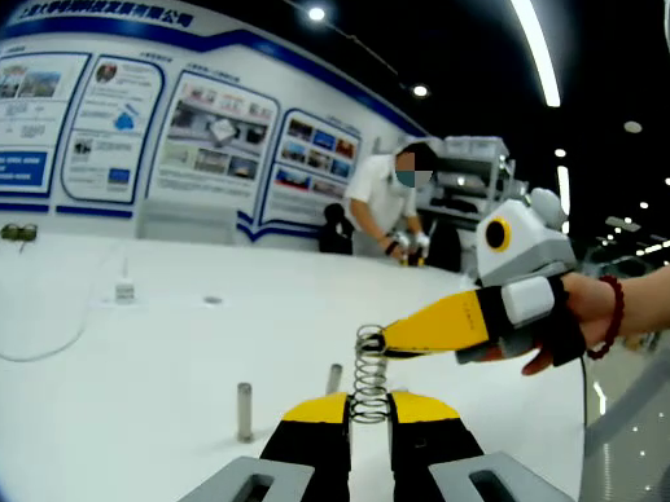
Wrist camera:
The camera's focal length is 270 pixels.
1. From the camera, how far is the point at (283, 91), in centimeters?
216.2cm
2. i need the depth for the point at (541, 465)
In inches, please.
6.0in
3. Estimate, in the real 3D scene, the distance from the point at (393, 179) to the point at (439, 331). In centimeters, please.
154.1cm
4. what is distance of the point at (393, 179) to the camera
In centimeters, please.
155.6cm
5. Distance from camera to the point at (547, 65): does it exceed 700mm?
yes
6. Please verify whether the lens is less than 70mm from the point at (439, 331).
no
